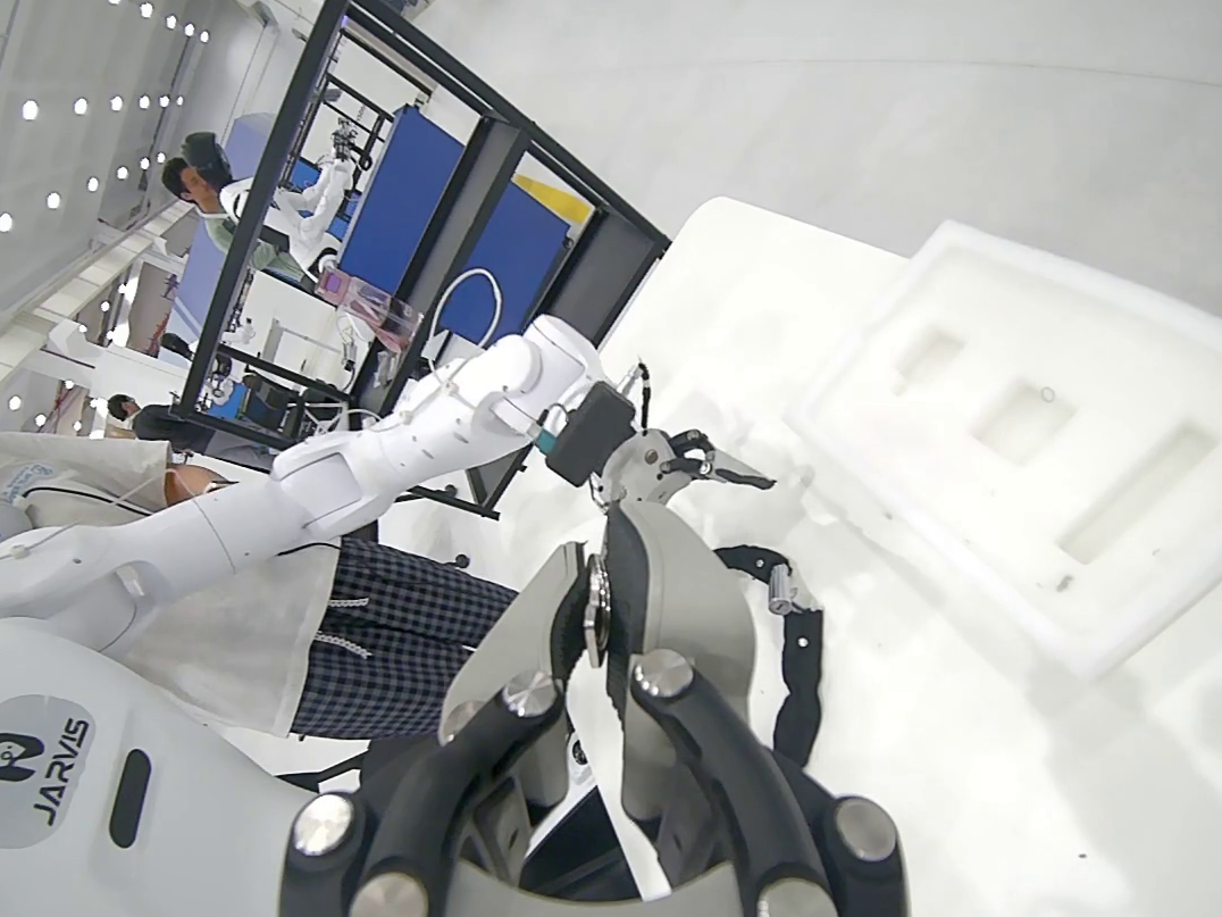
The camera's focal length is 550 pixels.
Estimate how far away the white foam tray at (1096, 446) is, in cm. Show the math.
True span: about 20.7 cm
Edges: (971, 578), (1163, 297)
Span in pixels = sqrt((1163 - 971)^2 + (578 - 297)^2) = 340 px
Depth = focal length * true span / span in pixels = 550 * 20.7 / 340 = 33.5 cm
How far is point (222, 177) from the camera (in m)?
2.37
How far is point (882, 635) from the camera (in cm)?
42.5
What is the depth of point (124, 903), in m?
0.30
